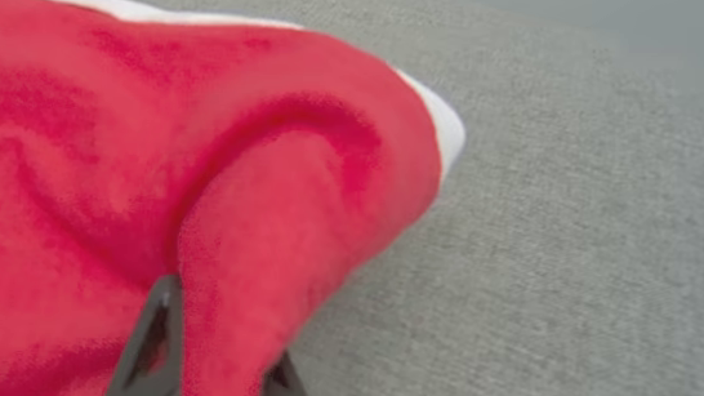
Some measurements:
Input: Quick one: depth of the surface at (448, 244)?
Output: Its depth is about 16.9 centimetres.
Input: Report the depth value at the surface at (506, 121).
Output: Looks like 21.4 centimetres.
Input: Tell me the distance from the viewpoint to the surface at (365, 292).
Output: 15.1 centimetres from the camera.
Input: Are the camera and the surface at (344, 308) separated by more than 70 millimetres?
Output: yes
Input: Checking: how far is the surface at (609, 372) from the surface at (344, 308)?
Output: My estimate is 5.7 centimetres.
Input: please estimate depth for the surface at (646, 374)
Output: 15.4 centimetres.
